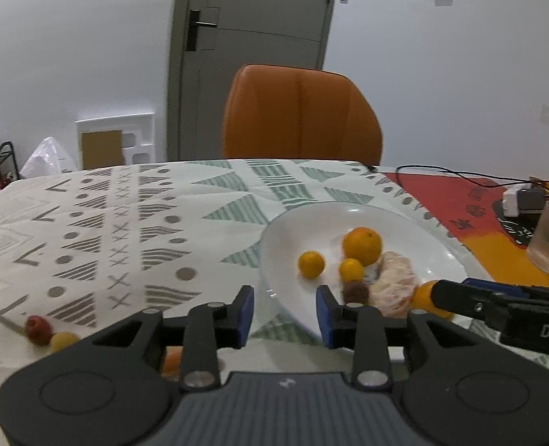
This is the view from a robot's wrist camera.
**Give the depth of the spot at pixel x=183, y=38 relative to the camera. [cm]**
126.9 cm

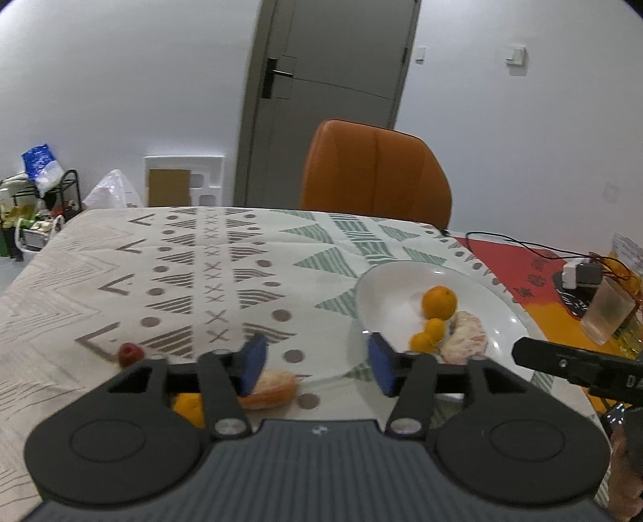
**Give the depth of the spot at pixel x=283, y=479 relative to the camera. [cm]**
4.2 cm

